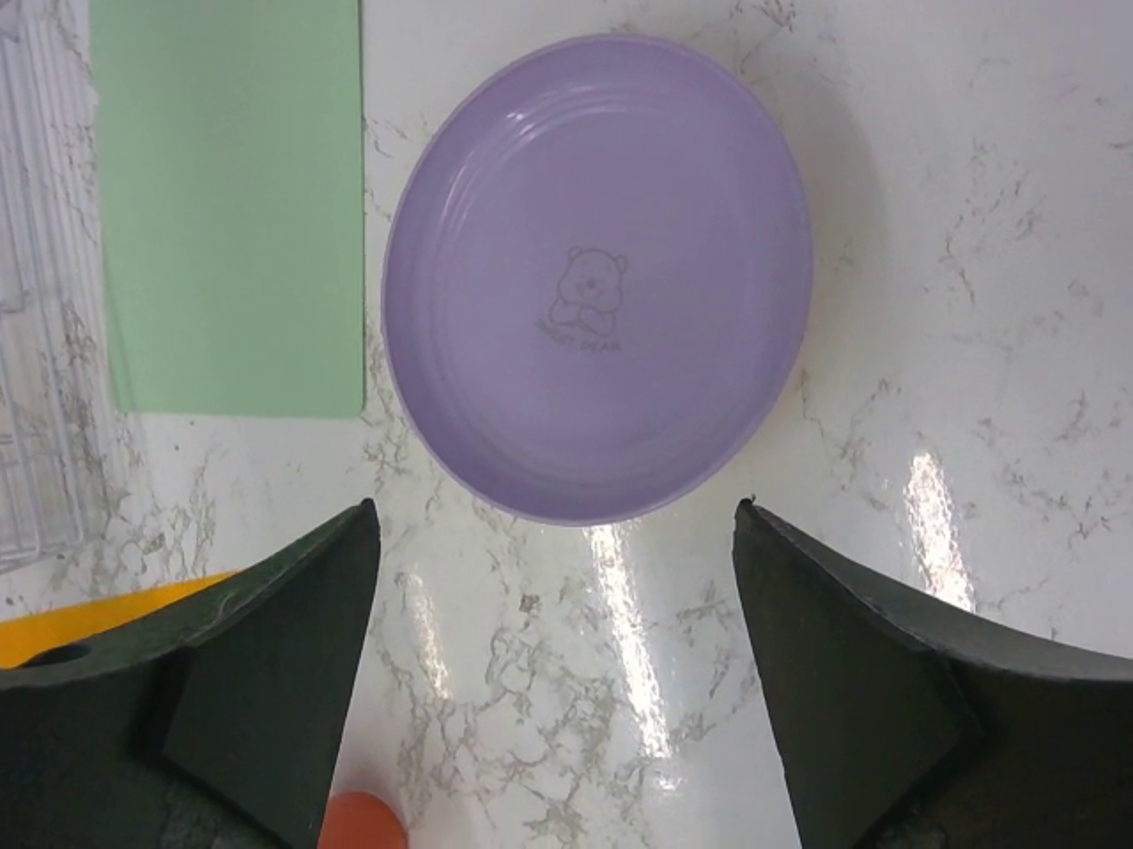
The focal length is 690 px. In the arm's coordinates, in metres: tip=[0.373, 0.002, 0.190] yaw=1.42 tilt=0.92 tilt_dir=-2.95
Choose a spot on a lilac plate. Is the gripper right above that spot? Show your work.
Lilac plate: pixel (595, 296)
Spot straight below the gripper: (690, 474)
Gap right in the image ≈ -0.053 m
Gap up in the image ≈ 0.078 m
Image right, in the arm's axes = (cos(yaw), sin(yaw)) = (cos(1.42), sin(1.42)) = (0.150, 0.989)
Image up, in the arm's axes = (-sin(yaw), cos(yaw)) = (-0.989, 0.150)
Move = gap right × image right + gap up × image up = -0.053 × (0.150, 0.989) + 0.078 × (-0.989, 0.150) = (-0.085, -0.041) m
New position = tip + move = (0.373, 0.002) + (-0.085, -0.041) = (0.288, -0.039) m
Distance to move = √((-0.085)² + (-0.041)²) = 0.094 m
Lined up (within 0.02 m)? 0.094 ≥ 0.02, so no
